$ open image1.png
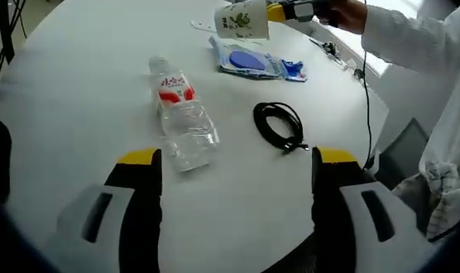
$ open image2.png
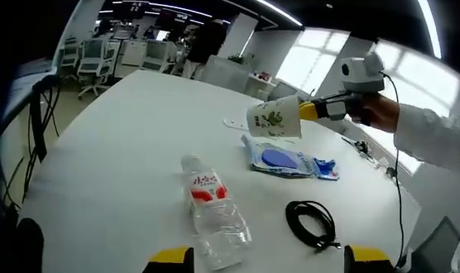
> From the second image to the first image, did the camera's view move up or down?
Down.
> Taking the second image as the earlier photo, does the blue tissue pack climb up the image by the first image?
Yes.
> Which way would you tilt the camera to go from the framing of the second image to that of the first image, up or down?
Down.
